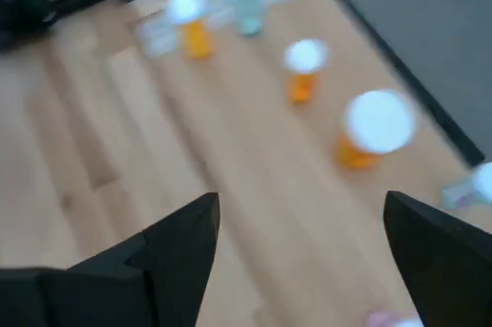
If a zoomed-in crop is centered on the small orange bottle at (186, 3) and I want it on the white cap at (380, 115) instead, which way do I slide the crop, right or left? right
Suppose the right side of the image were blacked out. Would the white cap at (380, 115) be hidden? yes
